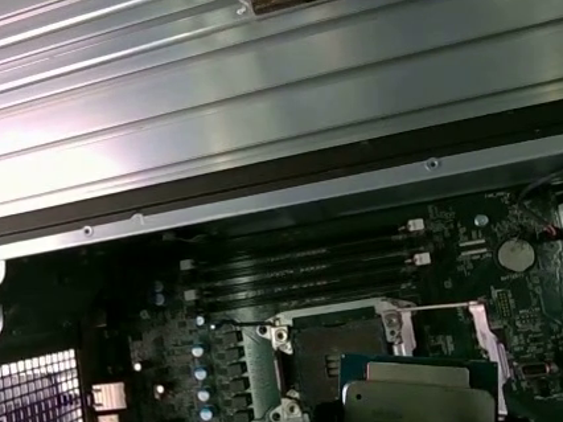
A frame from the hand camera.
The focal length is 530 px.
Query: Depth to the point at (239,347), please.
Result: 34.4 cm.
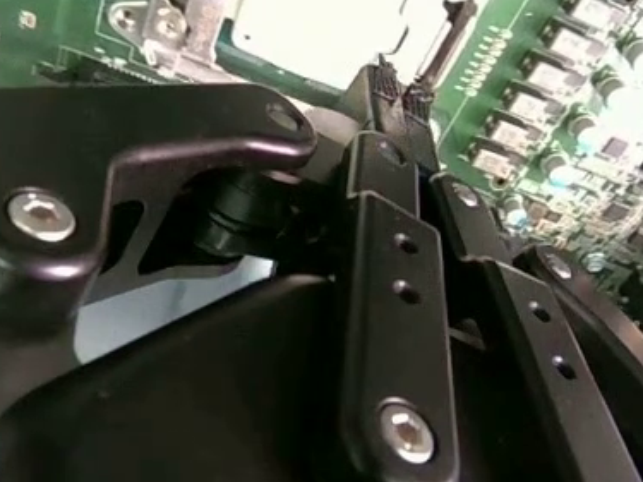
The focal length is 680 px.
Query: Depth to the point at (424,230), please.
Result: 10.9 cm.
